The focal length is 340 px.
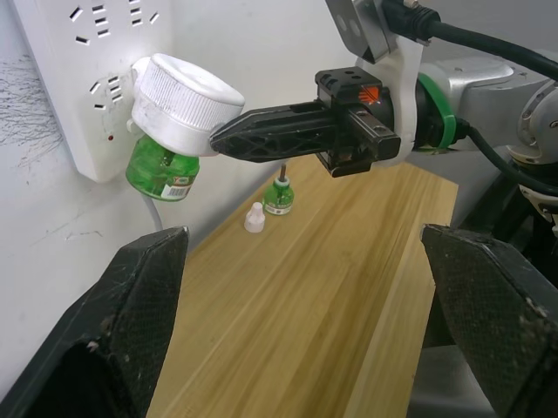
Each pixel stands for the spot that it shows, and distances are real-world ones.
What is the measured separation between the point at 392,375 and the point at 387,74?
280 millimetres

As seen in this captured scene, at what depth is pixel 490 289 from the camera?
72 mm

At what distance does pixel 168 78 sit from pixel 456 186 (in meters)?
0.554

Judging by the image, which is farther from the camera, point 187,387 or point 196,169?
point 187,387

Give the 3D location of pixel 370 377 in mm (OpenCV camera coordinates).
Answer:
(88, 162, 331)

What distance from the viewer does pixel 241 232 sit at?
17.63 inches

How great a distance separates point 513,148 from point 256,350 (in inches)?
10.87

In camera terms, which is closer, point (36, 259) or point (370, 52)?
point (370, 52)

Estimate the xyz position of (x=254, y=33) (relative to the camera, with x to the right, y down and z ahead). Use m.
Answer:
(-0.026, -0.191, 0.376)

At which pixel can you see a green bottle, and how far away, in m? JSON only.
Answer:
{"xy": [159, 168], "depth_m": 0.209}

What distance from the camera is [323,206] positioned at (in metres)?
0.499

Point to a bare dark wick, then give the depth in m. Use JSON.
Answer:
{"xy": [282, 171], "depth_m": 0.469}

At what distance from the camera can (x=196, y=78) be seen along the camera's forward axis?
0.601 ft

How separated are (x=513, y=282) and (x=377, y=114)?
15.8 centimetres

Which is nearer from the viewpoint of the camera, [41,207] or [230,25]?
[41,207]

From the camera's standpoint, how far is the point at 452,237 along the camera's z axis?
0.088 meters

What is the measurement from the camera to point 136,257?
7.5 cm

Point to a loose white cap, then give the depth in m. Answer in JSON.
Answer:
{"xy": [254, 217], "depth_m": 0.447}

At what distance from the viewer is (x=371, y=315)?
379 millimetres

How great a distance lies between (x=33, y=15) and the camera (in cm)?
15.9
